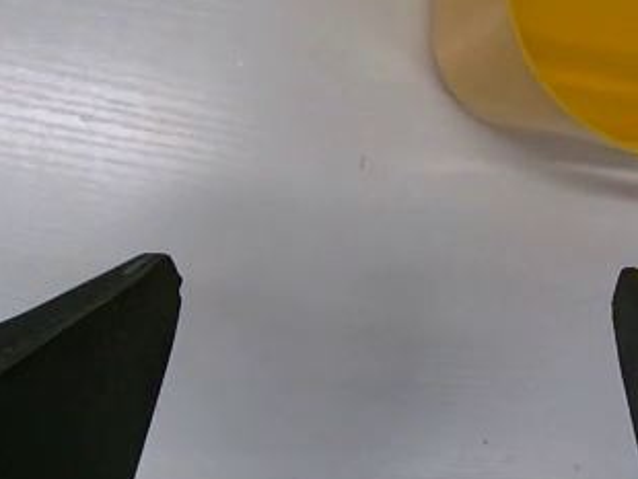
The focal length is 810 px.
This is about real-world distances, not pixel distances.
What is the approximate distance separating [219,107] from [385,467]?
0.166 metres

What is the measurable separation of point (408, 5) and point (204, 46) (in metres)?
0.086

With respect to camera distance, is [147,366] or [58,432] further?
[147,366]

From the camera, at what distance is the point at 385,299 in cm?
34.4

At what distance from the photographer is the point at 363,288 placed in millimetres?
342

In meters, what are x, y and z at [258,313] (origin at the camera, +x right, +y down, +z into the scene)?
(-0.024, 0.030, 0.335)

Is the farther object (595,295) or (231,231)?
(595,295)

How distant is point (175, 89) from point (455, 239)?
131 mm

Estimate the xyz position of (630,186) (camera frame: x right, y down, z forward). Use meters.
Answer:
(0.144, -0.024, 0.359)

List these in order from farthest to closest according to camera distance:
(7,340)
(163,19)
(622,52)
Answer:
(622,52)
(163,19)
(7,340)

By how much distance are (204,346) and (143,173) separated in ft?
0.237

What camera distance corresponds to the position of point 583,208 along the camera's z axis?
0.356 meters

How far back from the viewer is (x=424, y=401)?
0.349 metres

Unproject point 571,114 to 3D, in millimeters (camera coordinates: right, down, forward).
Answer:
(74, -37, 228)

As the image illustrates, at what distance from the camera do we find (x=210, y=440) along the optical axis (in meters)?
0.336

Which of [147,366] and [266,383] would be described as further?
[266,383]

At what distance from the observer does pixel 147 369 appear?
14.4 cm

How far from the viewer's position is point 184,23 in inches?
12.70

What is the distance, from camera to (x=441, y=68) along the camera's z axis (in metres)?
0.328

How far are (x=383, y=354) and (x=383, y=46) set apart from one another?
0.427ft

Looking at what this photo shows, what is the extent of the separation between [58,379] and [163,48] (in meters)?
0.232

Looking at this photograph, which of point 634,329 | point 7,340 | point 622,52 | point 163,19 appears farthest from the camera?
point 622,52

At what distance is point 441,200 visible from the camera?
34.5cm
